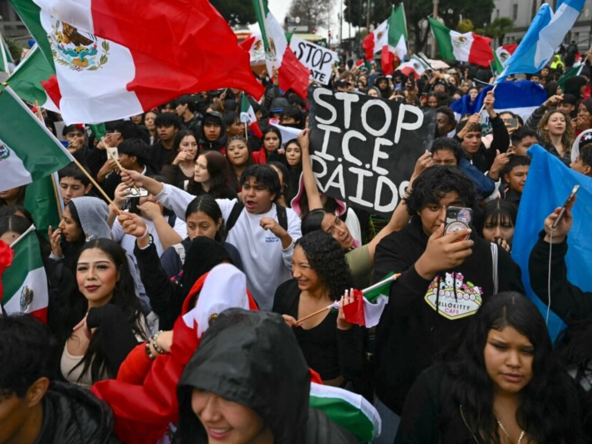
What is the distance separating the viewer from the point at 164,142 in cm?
774

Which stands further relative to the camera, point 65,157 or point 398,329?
point 65,157

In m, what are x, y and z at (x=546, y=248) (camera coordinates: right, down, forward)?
(1.28, 0.14, 3.24)

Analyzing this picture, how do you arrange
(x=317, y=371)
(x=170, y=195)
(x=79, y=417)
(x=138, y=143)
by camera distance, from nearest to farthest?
(x=79, y=417) → (x=317, y=371) → (x=170, y=195) → (x=138, y=143)

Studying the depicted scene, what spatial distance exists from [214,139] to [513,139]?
3.64 metres

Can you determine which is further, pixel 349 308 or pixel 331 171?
pixel 331 171

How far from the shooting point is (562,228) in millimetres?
3230

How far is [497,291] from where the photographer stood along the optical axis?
3.24m

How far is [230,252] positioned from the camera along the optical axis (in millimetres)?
4195

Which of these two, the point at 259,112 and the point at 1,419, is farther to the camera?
the point at 259,112

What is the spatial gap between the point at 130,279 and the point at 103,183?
3.23 m

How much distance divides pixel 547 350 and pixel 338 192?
2581 mm

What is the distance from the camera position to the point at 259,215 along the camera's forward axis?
4.53 meters

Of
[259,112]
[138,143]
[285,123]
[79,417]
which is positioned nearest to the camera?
[79,417]

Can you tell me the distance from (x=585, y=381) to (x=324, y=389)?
45.9 inches

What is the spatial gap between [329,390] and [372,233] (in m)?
2.95

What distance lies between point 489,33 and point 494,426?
46.5 metres

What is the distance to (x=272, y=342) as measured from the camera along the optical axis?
1857mm

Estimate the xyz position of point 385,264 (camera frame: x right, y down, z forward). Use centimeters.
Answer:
(46, 22, 330)

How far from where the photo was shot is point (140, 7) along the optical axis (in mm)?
4478

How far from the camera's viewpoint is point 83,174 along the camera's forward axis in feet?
17.8

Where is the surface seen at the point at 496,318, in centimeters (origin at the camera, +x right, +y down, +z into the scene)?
(79, 38, 249)

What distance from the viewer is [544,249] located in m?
3.24
